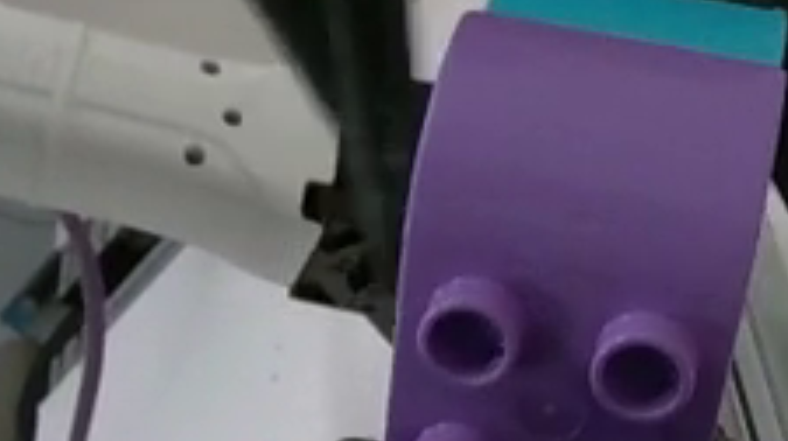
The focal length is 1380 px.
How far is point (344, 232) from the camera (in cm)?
46.5
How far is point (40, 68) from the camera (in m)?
0.436
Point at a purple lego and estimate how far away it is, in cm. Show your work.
Location: (590, 166)
Endpoints: (405, 279), (735, 343)
Apparent size = sqrt((735 - 405)^2 + (343 - 279)^2) = 336 px
Real size ≈ 3.1 cm
Distance from the camera = focal length * real size / apparent size = 1380 * 3.1 / 336 = 12.7 cm
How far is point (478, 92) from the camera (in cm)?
12.7
